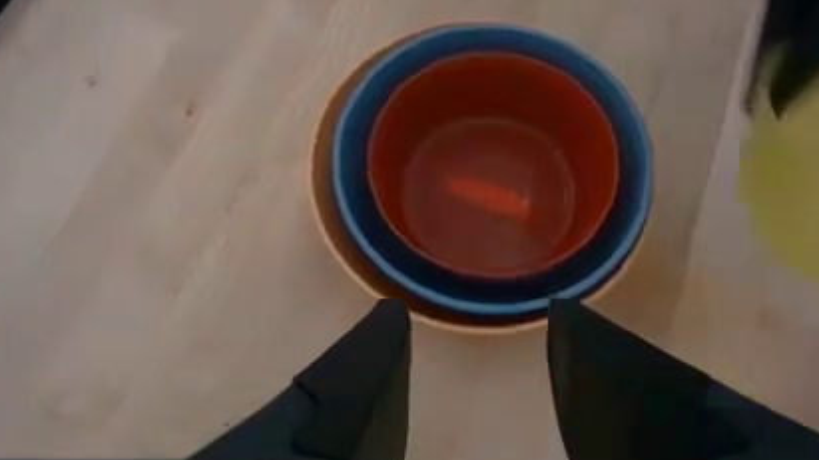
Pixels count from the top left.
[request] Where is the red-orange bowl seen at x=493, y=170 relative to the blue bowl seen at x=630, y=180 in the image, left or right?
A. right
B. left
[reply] B
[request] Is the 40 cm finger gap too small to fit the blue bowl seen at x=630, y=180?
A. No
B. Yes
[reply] A
